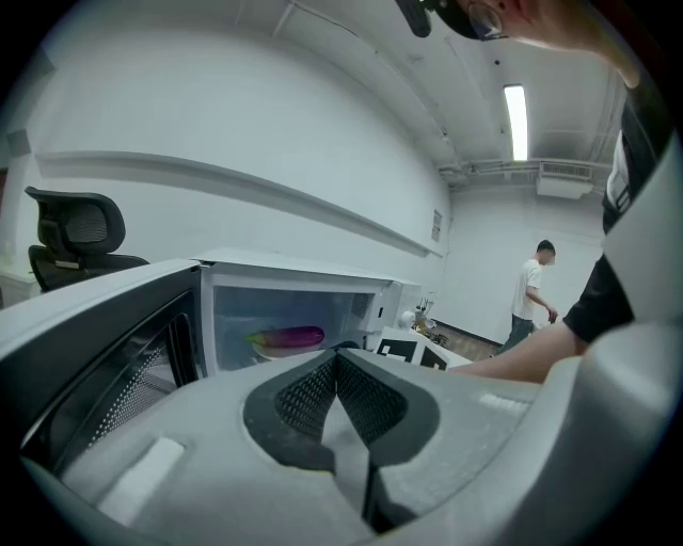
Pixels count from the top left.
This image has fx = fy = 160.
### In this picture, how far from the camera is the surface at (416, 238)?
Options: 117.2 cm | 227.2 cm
227.2 cm

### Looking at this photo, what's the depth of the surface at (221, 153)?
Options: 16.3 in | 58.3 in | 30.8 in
30.8 in

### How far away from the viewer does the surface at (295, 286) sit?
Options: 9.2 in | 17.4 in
9.2 in

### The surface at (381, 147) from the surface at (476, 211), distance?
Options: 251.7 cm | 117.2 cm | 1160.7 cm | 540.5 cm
251.7 cm

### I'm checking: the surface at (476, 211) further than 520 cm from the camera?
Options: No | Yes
No

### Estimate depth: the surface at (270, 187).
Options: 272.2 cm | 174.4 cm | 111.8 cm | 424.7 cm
111.8 cm

